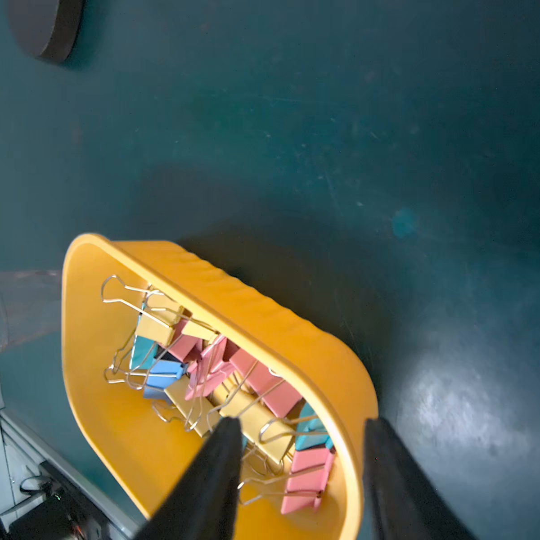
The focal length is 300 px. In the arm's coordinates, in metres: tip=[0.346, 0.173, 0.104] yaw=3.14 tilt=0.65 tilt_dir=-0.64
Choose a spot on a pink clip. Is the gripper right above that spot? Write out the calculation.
Pink clip: at (282, 398)
Where the gripper would land: (297, 436)
Error right in the picture ≈ -0.057 m
Error up in the picture ≈ -0.039 m (measured parallel to the ground, though from here the point appears above the landing spot)
Picture right, in the arm's axes = (cos(yaw), sin(yaw)) = (cos(3.14), sin(3.14)) = (-1.000, 0.002)
Picture up, in the arm's axes = (-sin(yaw), cos(yaw)) = (-0.002, -1.000)
Move = error right × picture right + error up × picture up = -0.057 × (-1.000, 0.002) + (-0.039) × (-0.002, -1.000) = (0.057, 0.039) m
Target = tip + move = (0.346, 0.173) + (0.057, 0.039) = (0.403, 0.212) m
Distance to move = √(0.057² + 0.039²) = 0.069 m
Lined up (within 0.02 m)? 0.069 ≥ 0.02, so no
